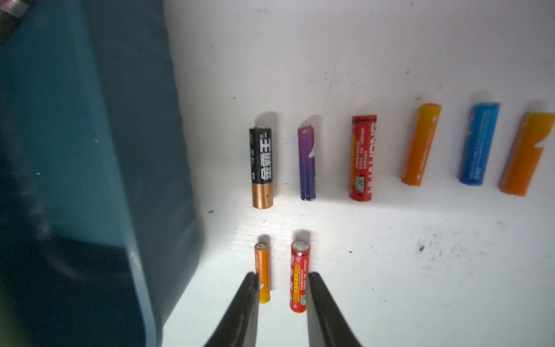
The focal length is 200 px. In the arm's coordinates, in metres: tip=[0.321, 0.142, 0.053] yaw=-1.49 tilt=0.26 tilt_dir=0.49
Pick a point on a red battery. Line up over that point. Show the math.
Red battery: pixel (299, 276)
Going straight down, the gripper lands at: (285, 233)
Gap right in the image ≈ 0.011 m
Gap up in the image ≈ -0.024 m
Image right, in the arm's axes = (cos(yaw), sin(yaw)) = (cos(-1.49), sin(-1.49)) = (0.081, -0.997)
Image up, in the arm's axes = (-sin(yaw), cos(yaw)) = (0.997, 0.081)
Move = gap right * image right + gap up * image up = 0.011 * (0.081, -0.997) + (-0.024) * (0.997, 0.081) = (-0.023, -0.013) m
Target = tip + move = (0.321, 0.142) + (-0.023, -0.013) = (0.298, 0.129) m
Distance to move = sqrt((-0.023)^2 + (-0.013)^2) = 0.026 m
Lined up before moving (within 0.02 m)? 0.026 >= 0.02, so no
